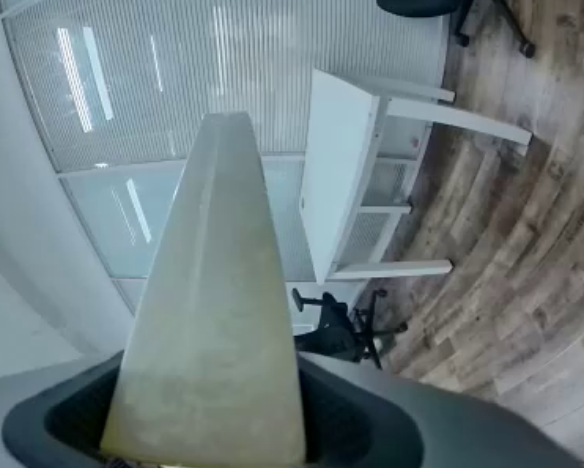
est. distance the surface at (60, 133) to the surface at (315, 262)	1588 mm
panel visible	Yes
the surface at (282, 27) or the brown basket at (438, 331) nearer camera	Brown basket not visible
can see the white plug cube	No
